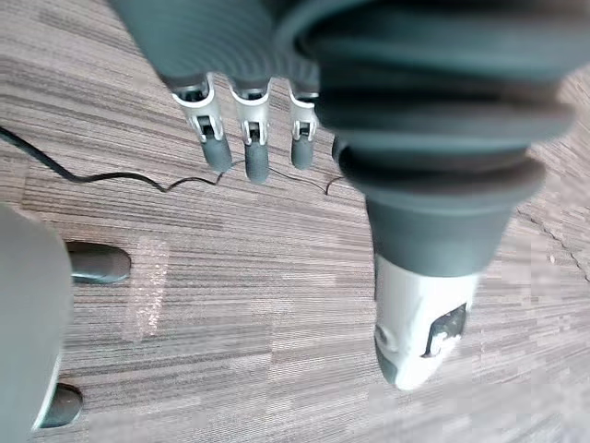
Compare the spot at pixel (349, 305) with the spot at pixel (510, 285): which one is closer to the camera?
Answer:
The spot at pixel (349, 305).
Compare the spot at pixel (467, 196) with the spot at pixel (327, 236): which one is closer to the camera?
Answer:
The spot at pixel (467, 196).
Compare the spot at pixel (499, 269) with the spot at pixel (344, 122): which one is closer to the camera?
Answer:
The spot at pixel (344, 122).
